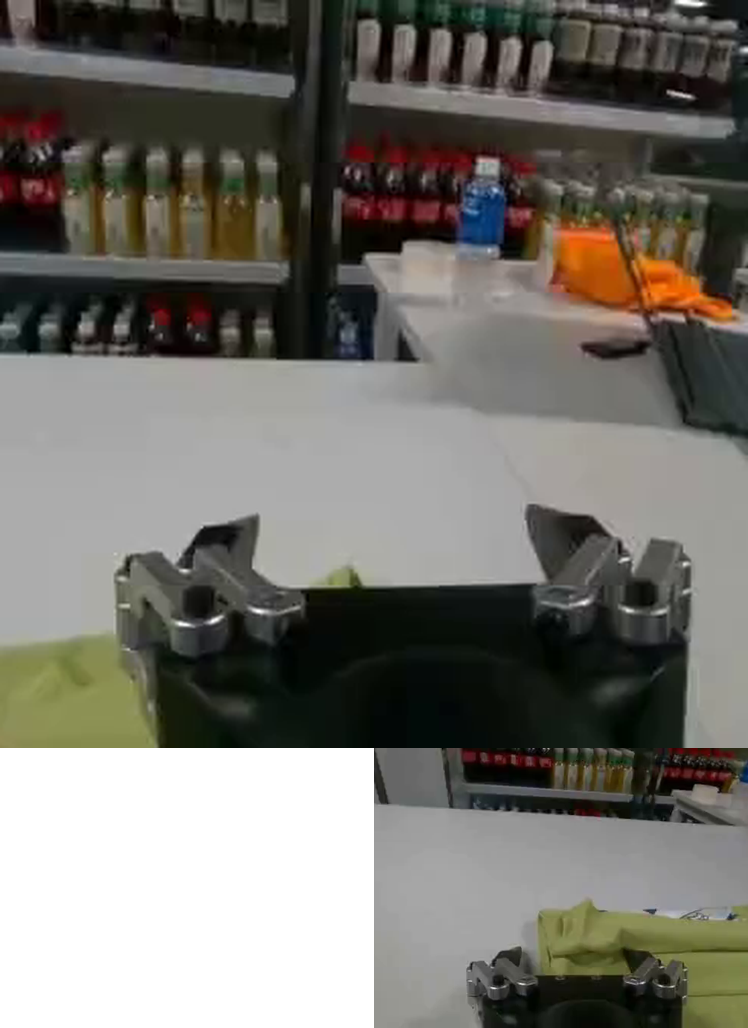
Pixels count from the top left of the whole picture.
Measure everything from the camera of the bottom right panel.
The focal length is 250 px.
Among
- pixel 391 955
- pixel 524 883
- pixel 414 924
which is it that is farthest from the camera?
pixel 524 883

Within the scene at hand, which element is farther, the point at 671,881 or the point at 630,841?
the point at 630,841

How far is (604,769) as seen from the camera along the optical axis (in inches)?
50.63

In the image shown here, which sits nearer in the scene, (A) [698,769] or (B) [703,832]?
(B) [703,832]

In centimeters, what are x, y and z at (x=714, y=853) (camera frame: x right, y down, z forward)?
(31.4, -7.1, 51.4)

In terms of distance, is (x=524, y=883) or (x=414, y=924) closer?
(x=414, y=924)

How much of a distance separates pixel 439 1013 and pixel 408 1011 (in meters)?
0.023

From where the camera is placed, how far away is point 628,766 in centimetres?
130.1

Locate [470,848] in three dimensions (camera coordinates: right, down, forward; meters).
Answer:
(-0.158, -0.069, 0.436)

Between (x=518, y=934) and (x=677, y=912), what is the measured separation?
19.8 cm

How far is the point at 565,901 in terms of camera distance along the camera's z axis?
31.9 cm

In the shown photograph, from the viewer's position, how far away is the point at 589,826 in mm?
589

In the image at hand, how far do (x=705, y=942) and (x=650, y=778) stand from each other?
118.7 cm

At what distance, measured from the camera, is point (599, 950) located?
231mm

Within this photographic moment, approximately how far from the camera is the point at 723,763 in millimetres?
1374

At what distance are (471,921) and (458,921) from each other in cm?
1.4

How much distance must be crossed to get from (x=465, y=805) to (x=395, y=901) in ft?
4.141

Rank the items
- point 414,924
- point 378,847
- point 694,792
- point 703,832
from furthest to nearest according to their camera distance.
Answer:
1. point 694,792
2. point 703,832
3. point 378,847
4. point 414,924

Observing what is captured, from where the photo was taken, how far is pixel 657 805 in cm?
146.0

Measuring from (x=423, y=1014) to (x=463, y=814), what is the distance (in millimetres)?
510

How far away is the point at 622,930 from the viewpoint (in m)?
0.252

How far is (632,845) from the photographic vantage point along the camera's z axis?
512 mm

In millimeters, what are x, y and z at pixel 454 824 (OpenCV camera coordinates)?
(-225, -135, 532)
